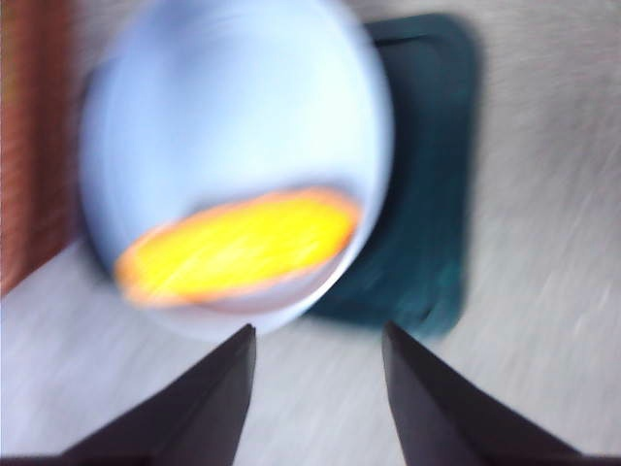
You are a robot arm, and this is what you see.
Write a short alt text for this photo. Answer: A blurry view of a yellow-orange oblong object in a white dish, with a dark tray-like item underneath.
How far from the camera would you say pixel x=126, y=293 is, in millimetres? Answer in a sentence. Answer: The picture puts pixel x=126, y=293 at a depth of 314 millimetres.
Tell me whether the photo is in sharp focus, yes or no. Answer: No, it's blurry.
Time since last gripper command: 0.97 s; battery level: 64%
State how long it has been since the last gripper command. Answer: 0.97 s
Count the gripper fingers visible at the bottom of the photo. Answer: There are two gripper fingers.
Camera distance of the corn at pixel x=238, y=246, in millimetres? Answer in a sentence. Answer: The camera sees the corn at pixel x=238, y=246 at a depth of 216 millimetres.
